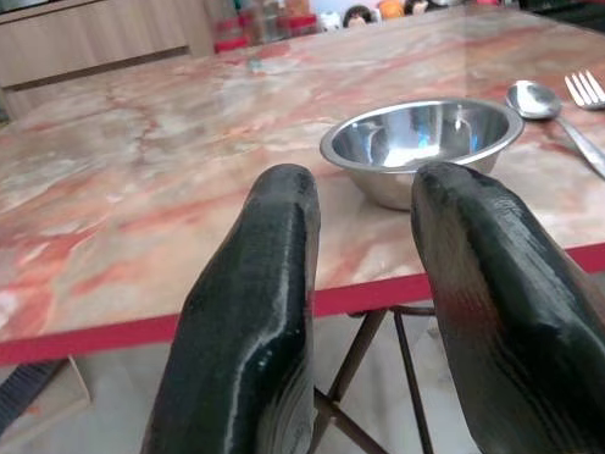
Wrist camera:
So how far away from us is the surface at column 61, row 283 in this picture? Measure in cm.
33.4 cm

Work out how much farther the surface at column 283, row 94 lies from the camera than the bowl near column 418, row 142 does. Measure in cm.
32.1 cm

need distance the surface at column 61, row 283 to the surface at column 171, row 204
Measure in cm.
11.3 cm

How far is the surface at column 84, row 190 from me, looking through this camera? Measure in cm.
48.8 cm

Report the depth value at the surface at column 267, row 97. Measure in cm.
68.0 cm

